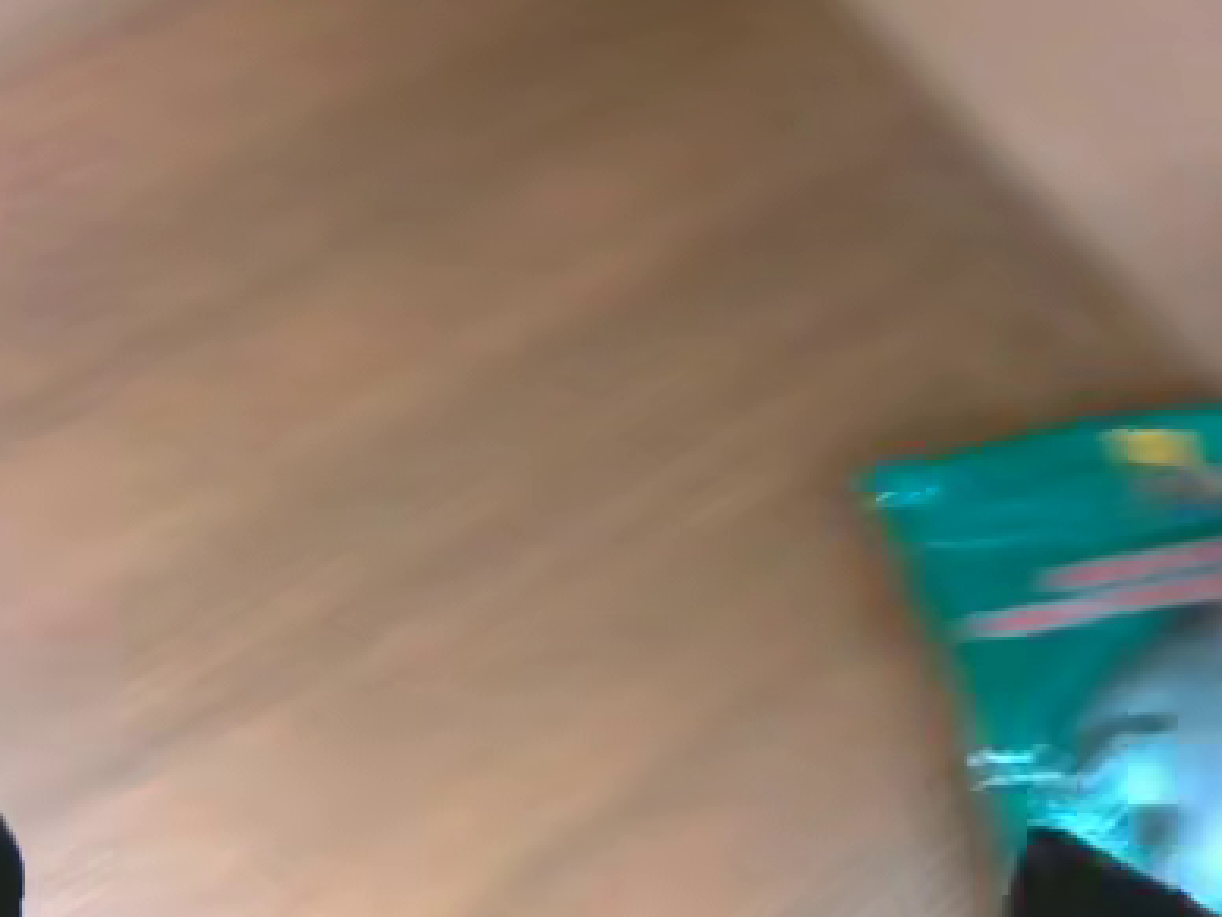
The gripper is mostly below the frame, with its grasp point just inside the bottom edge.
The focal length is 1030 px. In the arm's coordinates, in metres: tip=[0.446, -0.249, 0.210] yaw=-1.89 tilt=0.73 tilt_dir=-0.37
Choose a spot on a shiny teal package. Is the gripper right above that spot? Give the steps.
Shiny teal package: at (1176, 729)
Spot straight below the gripper: (483, 834)
Offset right in the picture ≈ 0.208 m
Offset up in the picture ≈ 0.032 m
Picture right, in the arm's axes = (cos(yaw), sin(yaw)) = (cos(-1.89), sin(-1.89)) = (-0.314, -0.949)
Picture up, in the arm's axes = (-sin(yaw), cos(yaw)) = (0.949, -0.314)
Move = offset right × picture right + offset up × picture up = 0.208 × (-0.314, -0.949) + 0.032 × (0.949, -0.314) = (-0.035, -0.207) m
Target = tip + move = (0.446, -0.249) + (-0.035, -0.207) = (0.411, -0.456) m
Length of the move = √((-0.035)² + (-0.207)²) = 0.210 m
Lined up (within 0.02 m)? 0.210 ≥ 0.02, so no
